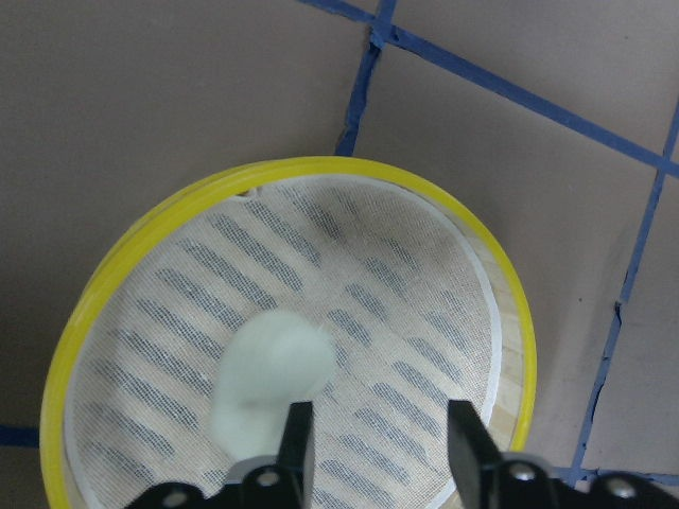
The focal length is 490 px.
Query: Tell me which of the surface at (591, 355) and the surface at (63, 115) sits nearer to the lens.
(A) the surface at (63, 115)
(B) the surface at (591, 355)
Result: (A) the surface at (63, 115)
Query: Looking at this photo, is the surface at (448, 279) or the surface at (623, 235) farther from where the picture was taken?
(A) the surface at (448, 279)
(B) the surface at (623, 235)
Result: (B) the surface at (623, 235)
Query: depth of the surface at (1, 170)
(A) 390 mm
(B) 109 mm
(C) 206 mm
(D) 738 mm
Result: (C) 206 mm
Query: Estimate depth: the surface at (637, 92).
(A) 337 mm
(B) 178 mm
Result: (A) 337 mm
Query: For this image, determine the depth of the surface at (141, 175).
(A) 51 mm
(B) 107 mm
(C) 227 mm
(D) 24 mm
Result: (C) 227 mm
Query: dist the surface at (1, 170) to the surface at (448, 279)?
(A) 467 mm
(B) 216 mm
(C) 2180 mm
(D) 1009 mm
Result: (B) 216 mm
